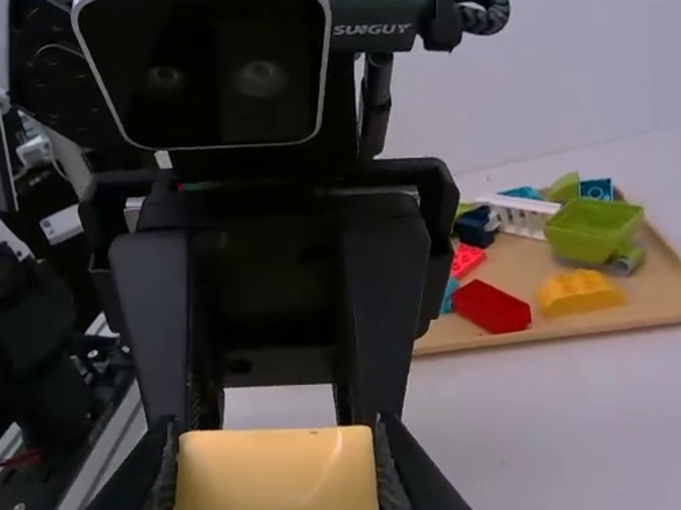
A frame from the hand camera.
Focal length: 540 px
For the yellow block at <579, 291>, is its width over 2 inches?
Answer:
no
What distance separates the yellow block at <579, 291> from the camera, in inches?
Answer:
About 17.6 inches from the camera.
